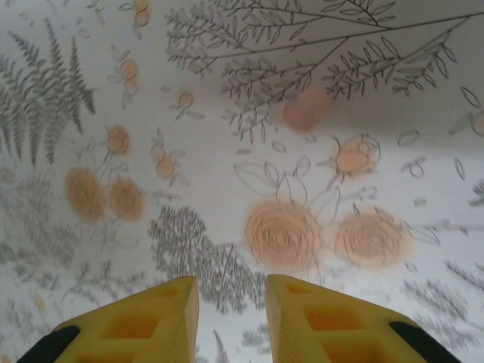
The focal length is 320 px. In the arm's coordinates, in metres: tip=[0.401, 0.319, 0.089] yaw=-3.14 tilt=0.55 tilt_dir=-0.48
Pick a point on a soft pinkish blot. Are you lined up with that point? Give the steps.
Soft pinkish blot: at (306, 109)
Going straight down, the gripper lands at: (299, 216)
Offset right in the image ≈ 0.002 m
Offset up in the image ≈ 0.052 m
Image right, in the arm's axes = (cos(yaw), sin(yaw)) = (cos(-3.14), sin(-3.14)) = (-1.000, -0.002)
Image up, in the arm's axes = (-sin(yaw), cos(yaw)) = (0.002, -1.000)
Move = offset right × image right + offset up × image up = 0.002 × (-1.000, -0.002) + 0.052 × (0.002, -1.000) = (-0.002, -0.052) m
Goal = tip + move = (0.401, 0.319) + (-0.002, -0.052) = (0.399, 0.267) m
Distance to move = √((-0.002)² + (-0.052)²) = 0.052 m
Lined up (within 0.02 m)? 0.052 ≥ 0.02, so no
